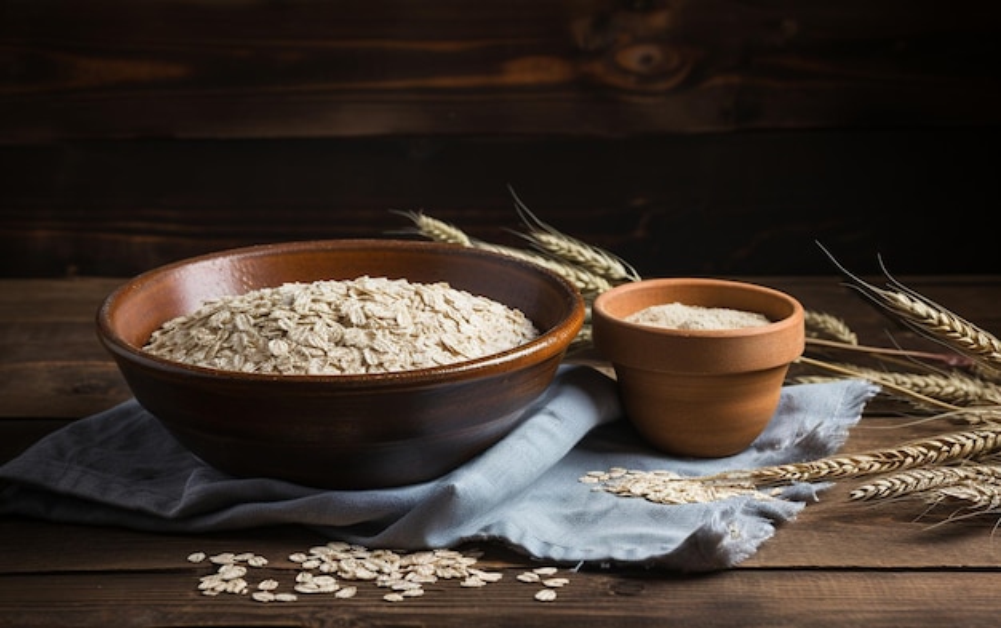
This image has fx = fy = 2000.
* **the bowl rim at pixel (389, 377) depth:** 90.6 cm
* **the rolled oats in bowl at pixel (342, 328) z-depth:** 96.7 cm
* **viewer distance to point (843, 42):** 141.8 cm
